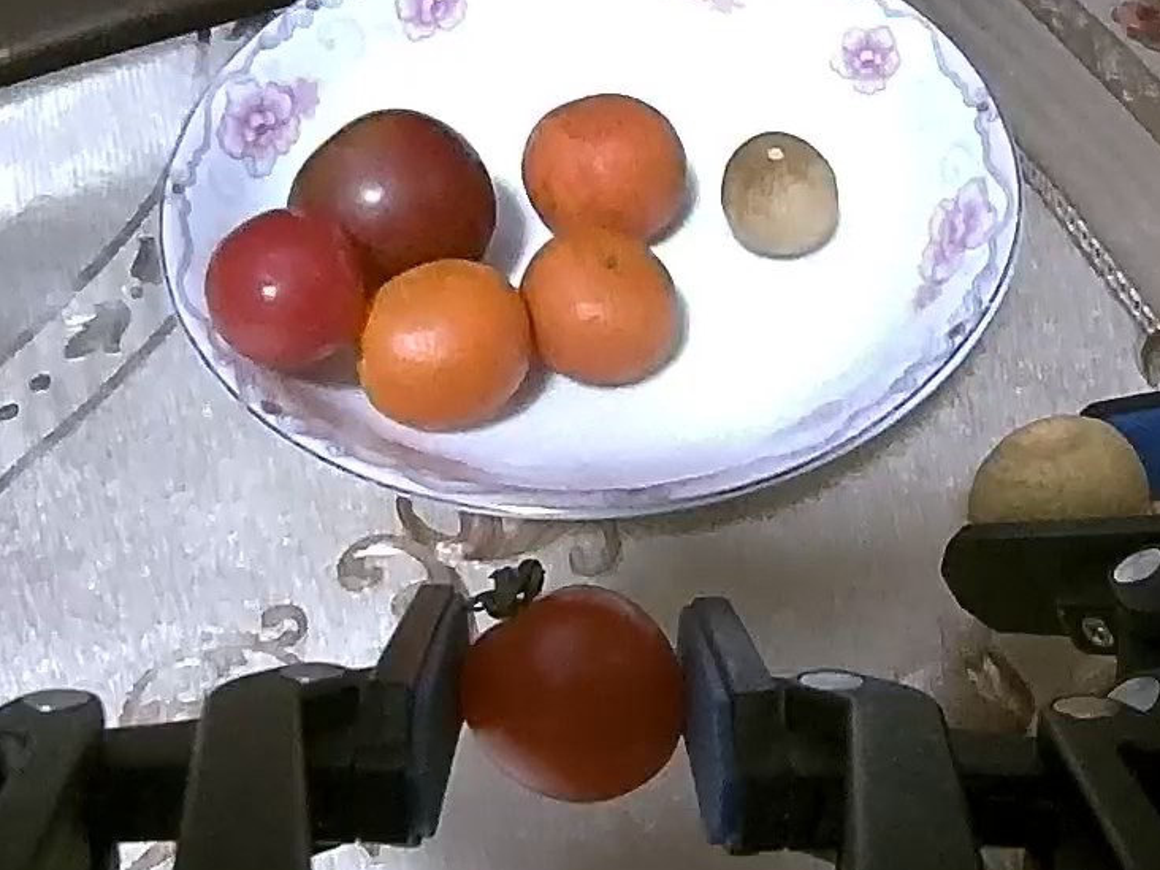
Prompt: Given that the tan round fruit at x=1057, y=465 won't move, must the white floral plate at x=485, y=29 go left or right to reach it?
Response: right

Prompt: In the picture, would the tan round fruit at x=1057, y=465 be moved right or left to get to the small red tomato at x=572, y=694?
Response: left

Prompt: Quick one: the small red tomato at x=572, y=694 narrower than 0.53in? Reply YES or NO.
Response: NO

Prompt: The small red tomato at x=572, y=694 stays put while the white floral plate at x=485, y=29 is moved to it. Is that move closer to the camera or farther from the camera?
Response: closer

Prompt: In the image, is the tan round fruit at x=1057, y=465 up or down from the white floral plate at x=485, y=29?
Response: down

